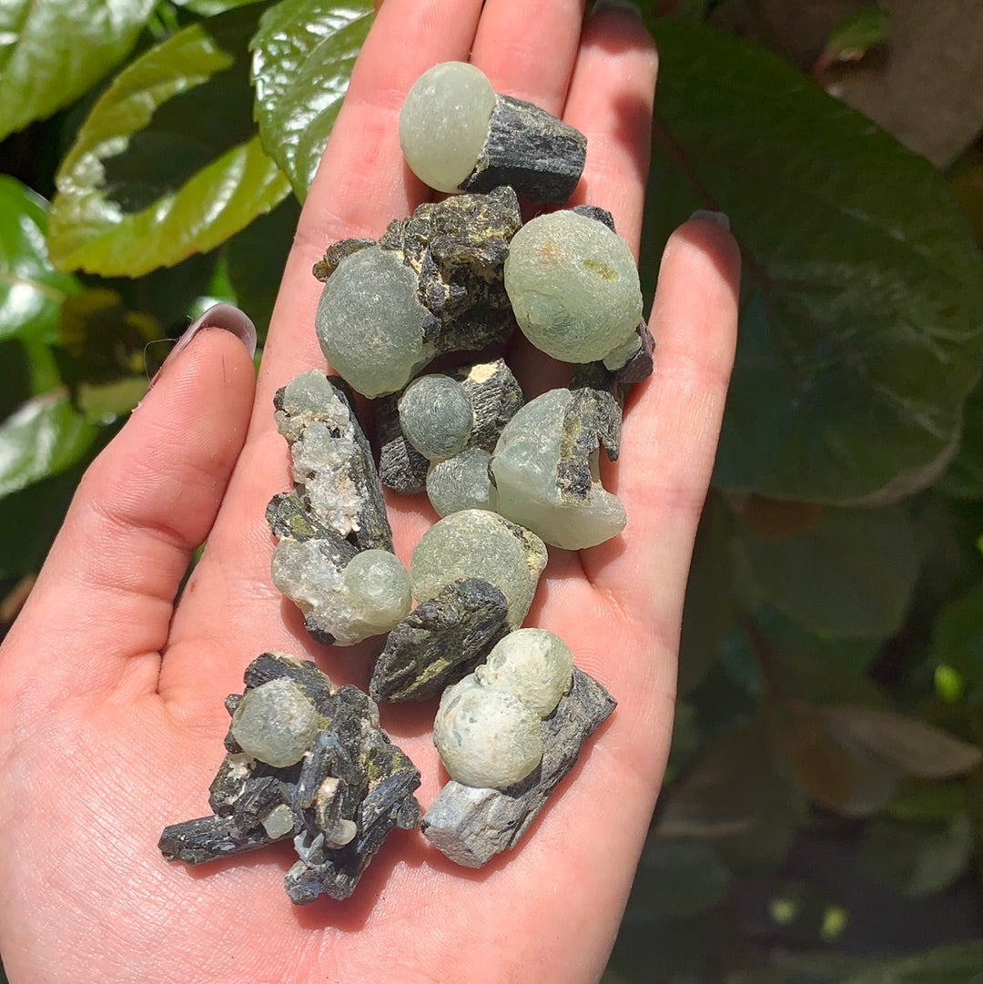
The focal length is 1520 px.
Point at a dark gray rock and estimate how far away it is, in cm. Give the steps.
Pixel: (520, 803)
Edge pixels: (445, 854), (606, 693)
Apparent size = √((606 - 445)² + (854 - 693)²) = 228 px
Real size ≈ 3.4 cm
Depth = focal length × real size / apparent size = 1520 × 3.4 / 228 = 22.7 cm
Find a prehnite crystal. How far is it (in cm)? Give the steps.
Pixel: (560, 469)
Edge pixels: (558, 390), (560, 545)
Apparent size = √((560 - 558)² + (545 - 390)²) = 155 px
Real size ≈ 2.5 cm
Depth = focal length × real size / apparent size = 1520 × 2.5 / 155 = 24.5 cm
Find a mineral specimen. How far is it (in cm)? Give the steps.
Pixel: (304, 788)
Edge pixels: (197, 863), (377, 709)
Apparent size = √((377 - 197)² + (863 - 709)²) = 237 px
Real size ≈ 3.5 cm
Depth = focal length × real size / apparent size = 1520 × 3.5 / 237 = 22.4 cm
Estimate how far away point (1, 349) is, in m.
0.299
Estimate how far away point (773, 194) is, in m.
0.270
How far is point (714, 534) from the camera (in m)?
0.308
